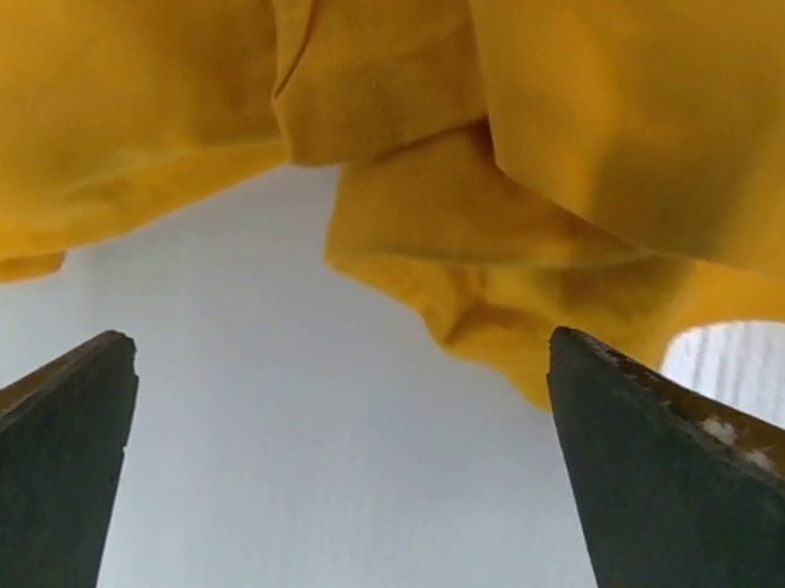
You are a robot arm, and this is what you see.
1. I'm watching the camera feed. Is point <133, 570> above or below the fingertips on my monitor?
Point <133, 570> appears below the fingertips in the 2D image.
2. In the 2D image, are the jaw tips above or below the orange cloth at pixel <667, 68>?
In the 2D image, the jaw tips are below the orange cloth at pixel <667, 68>.
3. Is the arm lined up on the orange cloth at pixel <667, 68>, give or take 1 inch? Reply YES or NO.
NO
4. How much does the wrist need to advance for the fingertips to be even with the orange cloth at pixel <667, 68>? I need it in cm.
2.7 centimetres along the approach axis.
